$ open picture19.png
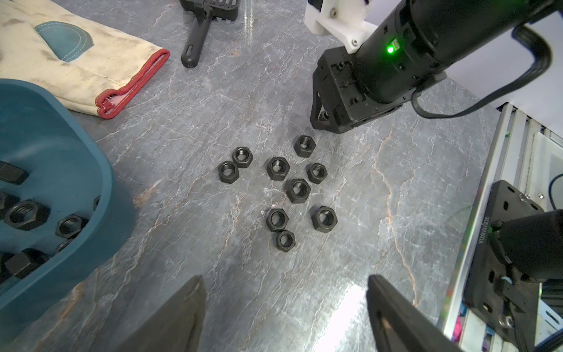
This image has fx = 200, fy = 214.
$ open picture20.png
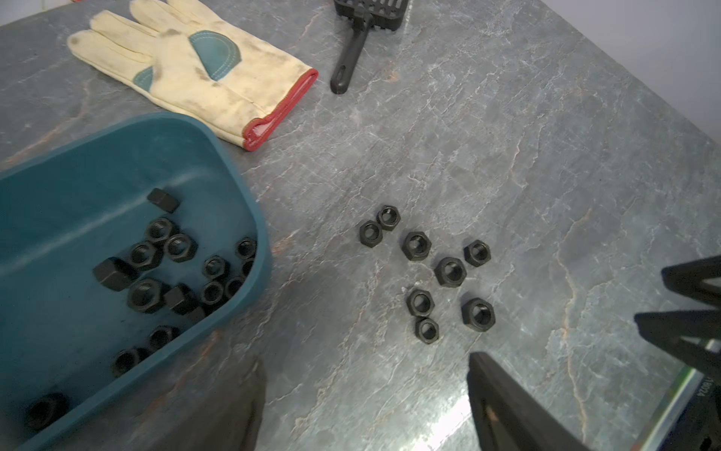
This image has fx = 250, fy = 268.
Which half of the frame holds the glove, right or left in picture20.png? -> left
